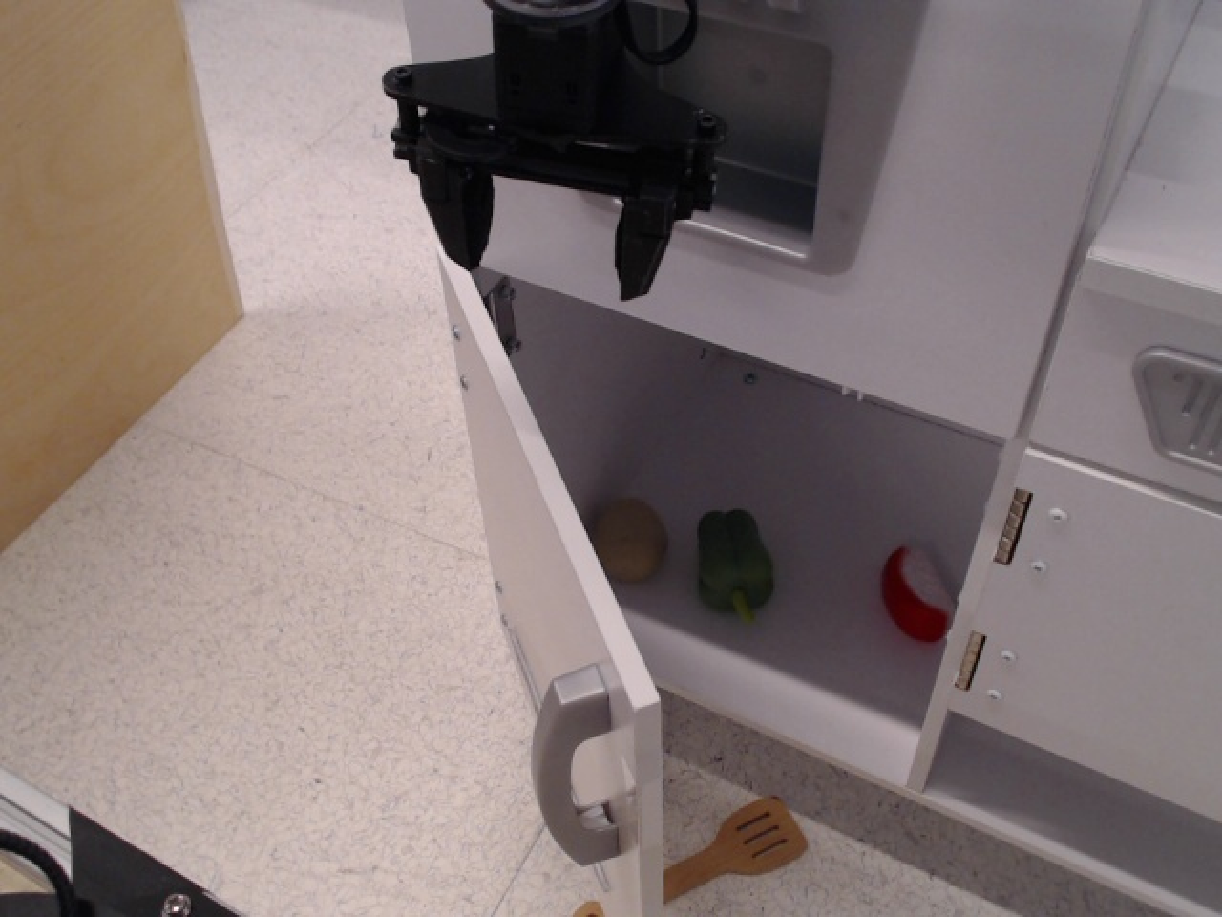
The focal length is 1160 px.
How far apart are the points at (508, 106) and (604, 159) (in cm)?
3.7
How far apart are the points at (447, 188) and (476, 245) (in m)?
0.03
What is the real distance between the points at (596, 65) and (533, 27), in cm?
2.0
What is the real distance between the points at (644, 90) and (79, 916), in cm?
26.0
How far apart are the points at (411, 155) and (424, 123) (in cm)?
1.6
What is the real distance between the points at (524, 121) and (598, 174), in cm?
3.0
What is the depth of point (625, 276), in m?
0.37
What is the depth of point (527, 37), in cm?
30.9
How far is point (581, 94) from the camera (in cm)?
32.1
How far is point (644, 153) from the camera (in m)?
0.35
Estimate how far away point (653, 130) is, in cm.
33.4
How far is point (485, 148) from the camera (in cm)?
35.4
